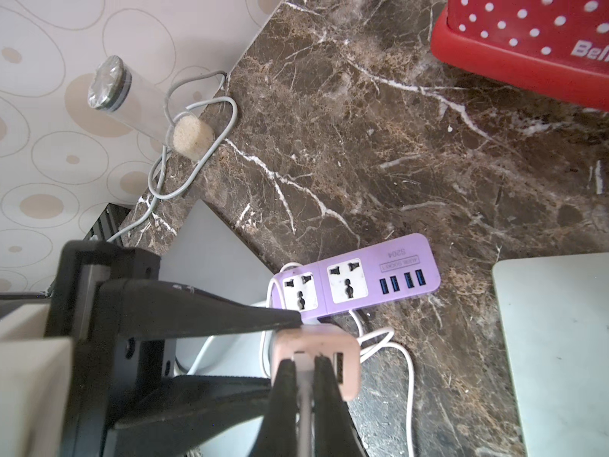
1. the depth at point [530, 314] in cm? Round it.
20
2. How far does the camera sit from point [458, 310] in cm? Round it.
23
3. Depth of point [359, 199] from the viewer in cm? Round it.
29
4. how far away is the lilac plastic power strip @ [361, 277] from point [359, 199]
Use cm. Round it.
9
